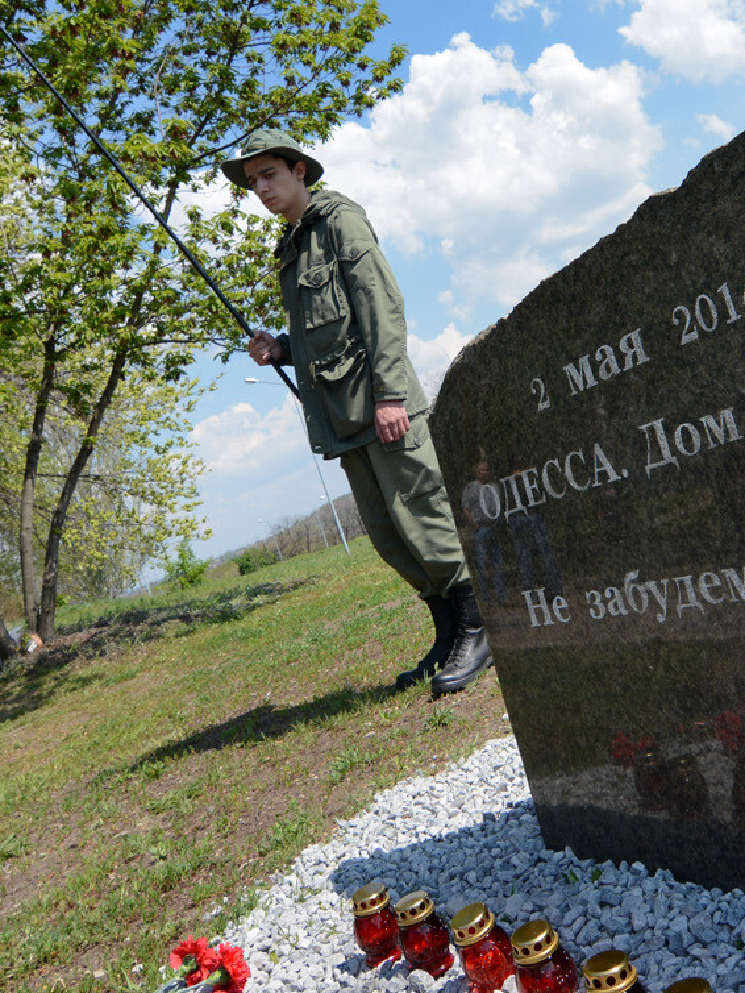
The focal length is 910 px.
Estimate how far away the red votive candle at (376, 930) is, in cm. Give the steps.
Edge pixels: (363, 885), (383, 962)
True size ≈ 21.7 cm
Size in the image = √((383 − 363)² + (962 − 885)²) = 80 px
Distance from the camera = focal length × true size ÷ size in the image = 910 × 21.7 ÷ 80 = 246.8 cm
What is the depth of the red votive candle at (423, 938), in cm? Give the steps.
Edge pixels: (416, 889), (436, 977)
True size ≈ 23.5 cm
Size in the image = √((436 − 416)² + (977 − 889)²) = 90 px
Distance from the camera = focal length × true size ÷ size in the image = 910 × 23.5 ÷ 90 = 237.6 cm
